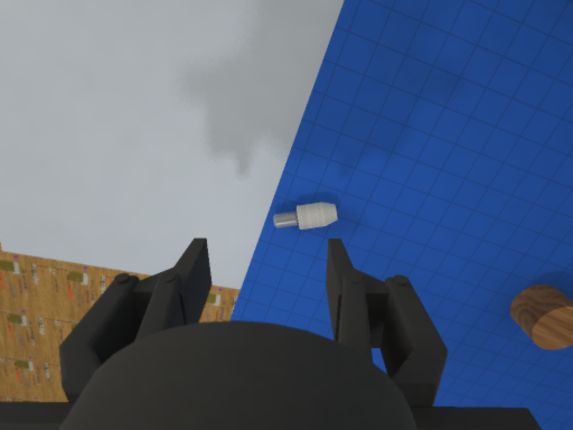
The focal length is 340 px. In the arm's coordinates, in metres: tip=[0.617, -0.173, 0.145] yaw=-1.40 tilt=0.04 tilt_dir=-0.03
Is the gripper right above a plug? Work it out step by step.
Plug: pixel (307, 216)
Going straight down, the gripper lands at: (273, 207)
Error right in the picture ≈ 0.019 m
Error up in the picture ≈ 0.000 m
Picture right, in the arm's axes = (cos(yaw), sin(yaw)) = (cos(-1.40), sin(-1.40)) = (0.170, -0.985)
Picture up, in the arm's axes = (-sin(yaw), cos(yaw)) = (0.985, 0.170)
Move = error right × picture right + error up × picture up = 0.019 × (0.170, -0.985) + 0.000 × (0.985, 0.170) = (0.003, -0.019) m
New position = tip + move = (0.617, -0.173) + (0.003, -0.019) = (0.620, -0.192) m
Distance to move = √(0.003² + (-0.019)²) = 0.019 m
Lined up (within 0.02 m)? 0.019 < 0.02, so yes
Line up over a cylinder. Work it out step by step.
Cylinder: pixel (544, 316)
Going straight down, the gripper lands at: (273, 207)
Error right in the picture ≈ 0.163 m
Error up in the picture ≈ -0.062 m
Picture right, in the arm's axes = (cos(yaw), sin(yaw)) = (cos(-1.40), sin(-1.40)) = (0.170, -0.985)
Picture up, in the arm's axes = (-sin(yaw), cos(yaw)) = (0.985, 0.170)
Move = error right × picture right + error up × picture up = 0.163 × (0.170, -0.985) + (-0.062) × (0.985, 0.170) = (-0.033, -0.171) m
New position = tip + move = (0.617, -0.173) + (-0.033, -0.171) = (0.584, -0.344) m
Distance to move = √((-0.033)² + (-0.171)²) = 0.174 m
Already lined up (within 0.02 m)? 0.174 ≥ 0.02, so no
